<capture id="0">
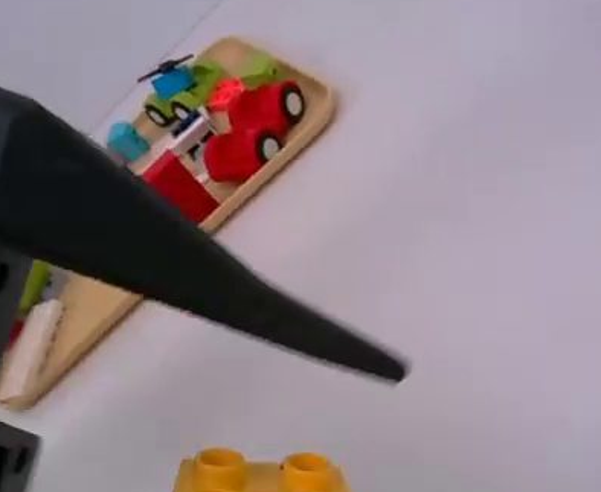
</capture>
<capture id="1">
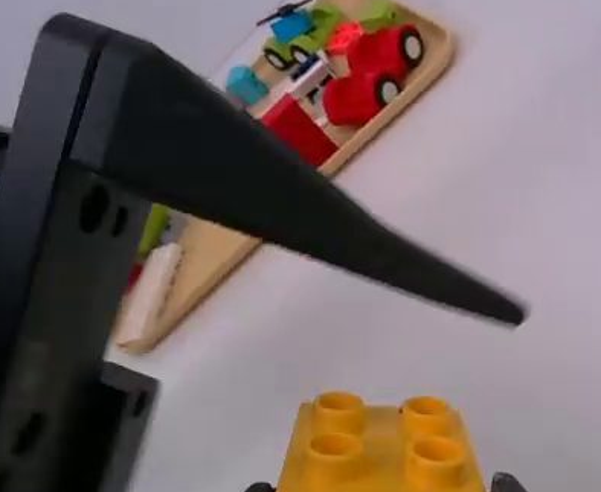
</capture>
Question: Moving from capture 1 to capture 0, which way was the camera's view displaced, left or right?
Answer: right

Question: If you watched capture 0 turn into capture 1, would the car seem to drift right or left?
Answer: right

